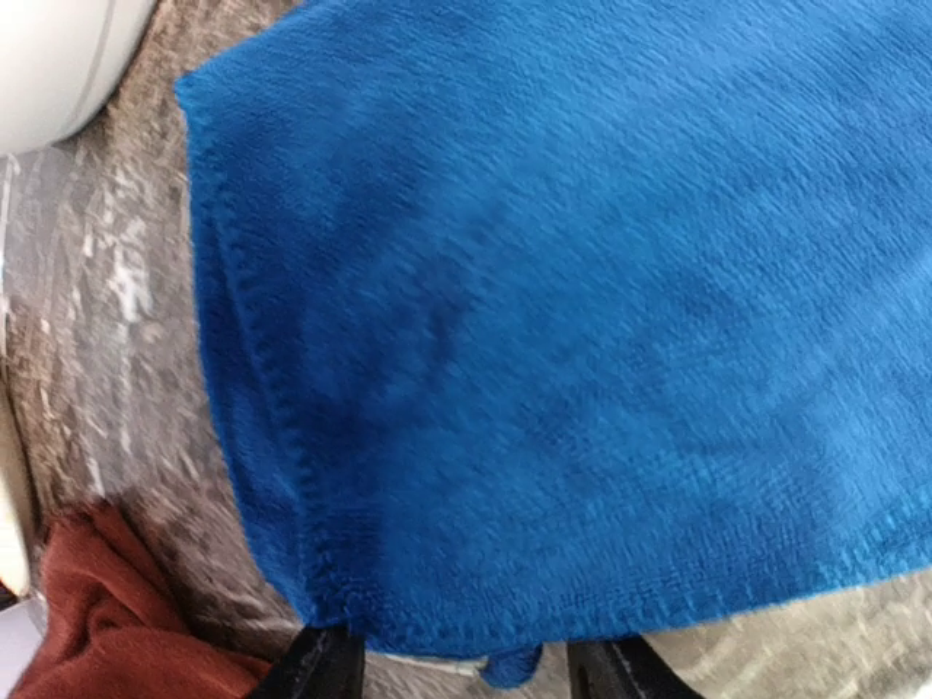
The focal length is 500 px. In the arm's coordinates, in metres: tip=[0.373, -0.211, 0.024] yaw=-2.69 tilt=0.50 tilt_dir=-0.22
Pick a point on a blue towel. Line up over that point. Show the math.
Blue towel: pixel (564, 275)
Where the gripper would land: (465, 615)
Offset right in the image ≈ 0.016 m
Offset up in the image ≈ 0.068 m
Image right, in the arm's axes = (cos(yaw), sin(yaw)) = (cos(-2.69), sin(-2.69)) = (-0.900, -0.436)
Image up, in the arm's axes = (-sin(yaw), cos(yaw)) = (0.436, -0.900)
Move = offset right × image right + offset up × image up = 0.016 × (-0.900, -0.436) + 0.068 × (0.436, -0.900) = (0.015, -0.068) m
Target = tip + move = (0.373, -0.211) + (0.015, -0.068) = (0.388, -0.279) m
Distance to move = √(0.015² + (-0.068)²) = 0.070 m
Lined up before the move (within 0.02 m)? 0.070 ≥ 0.02, so no
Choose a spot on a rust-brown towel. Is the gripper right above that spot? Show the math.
Rust-brown towel: pixel (121, 641)
Where the gripper would land: (465, 615)
Offset right in the image ≈ -0.126 m
Offset up in the image ≈ -0.052 m
Image right, in the arm's axes = (cos(yaw), sin(yaw)) = (cos(-2.69), sin(-2.69)) = (-0.900, -0.436)
Image up, in the arm's axes = (-sin(yaw), cos(yaw)) = (0.436, -0.900)
Move = offset right × image right + offset up × image up = -0.126 × (-0.900, -0.436) + (-0.052) × (0.436, -0.900) = (0.091, 0.102) m
Target = tip + move = (0.373, -0.211) + (0.091, 0.102) = (0.464, -0.109) m
Distance to move = √(0.091² + 0.102²) = 0.137 m
Lined up (within 0.02 m)? 0.137 ≥ 0.02, so no
